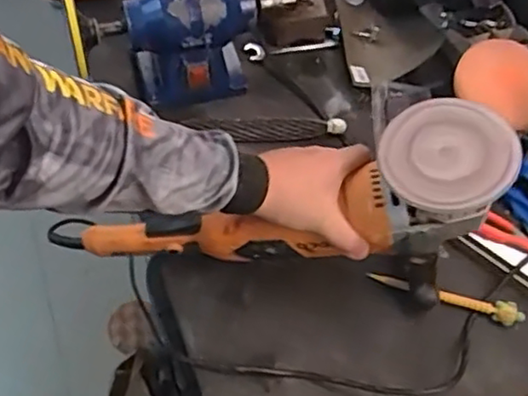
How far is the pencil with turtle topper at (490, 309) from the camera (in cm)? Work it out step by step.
Edge pixels: (372, 278), (521, 311)
Physical span ~ 16.8 cm
Span in pixels = sqrt((521 - 372)**2 + (311 - 278)**2) = 153 px
Focal length ~ 640 px
Distance from the camera = focal length * physical span / span in pixels = 640 * 16.8 / 153 = 70.3 cm
